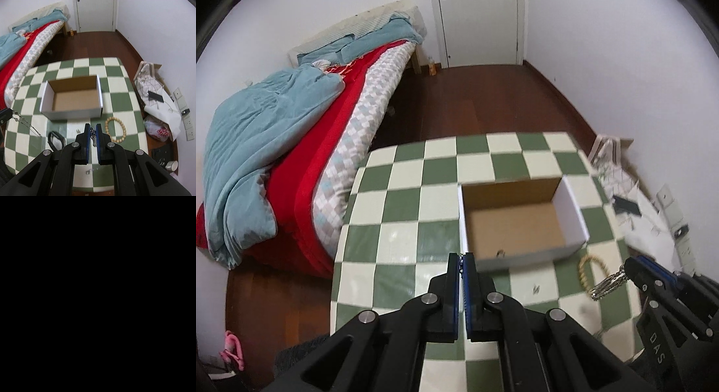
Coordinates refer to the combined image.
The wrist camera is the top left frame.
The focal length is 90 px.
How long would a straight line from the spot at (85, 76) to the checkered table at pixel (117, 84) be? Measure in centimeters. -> Around 14.1 cm, point to point.
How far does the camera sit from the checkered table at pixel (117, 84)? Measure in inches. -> I'd estimate 14.4 in.
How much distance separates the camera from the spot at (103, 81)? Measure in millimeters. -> Depth: 374 mm.
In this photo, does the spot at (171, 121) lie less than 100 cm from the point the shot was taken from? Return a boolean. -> true
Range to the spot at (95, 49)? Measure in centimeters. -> Depth: 131.3 cm.
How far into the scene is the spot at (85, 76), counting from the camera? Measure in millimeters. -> Maybe 296 mm.
